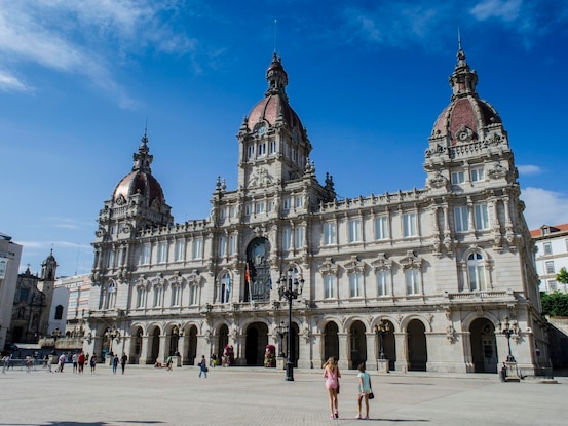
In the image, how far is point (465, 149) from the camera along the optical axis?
156 feet

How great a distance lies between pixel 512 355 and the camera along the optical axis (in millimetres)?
38640

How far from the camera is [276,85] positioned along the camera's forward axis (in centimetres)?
6714

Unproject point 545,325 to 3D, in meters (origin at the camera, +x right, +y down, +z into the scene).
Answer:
(30.73, 13.26, 56.55)

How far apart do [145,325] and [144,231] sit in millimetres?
12951

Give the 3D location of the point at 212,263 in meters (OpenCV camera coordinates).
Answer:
(-8.71, 6.10, 58.80)

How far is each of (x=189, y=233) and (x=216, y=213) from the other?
16.0ft

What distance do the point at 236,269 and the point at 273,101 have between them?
75.9ft

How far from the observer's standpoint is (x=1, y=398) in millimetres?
19342

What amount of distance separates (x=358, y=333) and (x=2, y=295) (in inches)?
2020

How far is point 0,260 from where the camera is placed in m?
68.9

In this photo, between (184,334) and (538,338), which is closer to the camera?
(538,338)

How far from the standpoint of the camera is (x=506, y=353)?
133ft

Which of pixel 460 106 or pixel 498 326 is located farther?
pixel 460 106

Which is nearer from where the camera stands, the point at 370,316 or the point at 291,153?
the point at 370,316

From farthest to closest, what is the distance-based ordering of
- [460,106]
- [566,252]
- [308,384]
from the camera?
[566,252] > [460,106] > [308,384]

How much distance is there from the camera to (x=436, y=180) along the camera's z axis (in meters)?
47.3

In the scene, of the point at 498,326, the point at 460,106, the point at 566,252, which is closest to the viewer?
the point at 498,326

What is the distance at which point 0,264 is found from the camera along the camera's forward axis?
68823mm

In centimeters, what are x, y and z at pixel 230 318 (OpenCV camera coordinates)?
(-609, 1206, 5528)

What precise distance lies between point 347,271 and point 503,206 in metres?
16.3

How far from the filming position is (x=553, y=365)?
5847cm

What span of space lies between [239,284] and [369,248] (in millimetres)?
16065
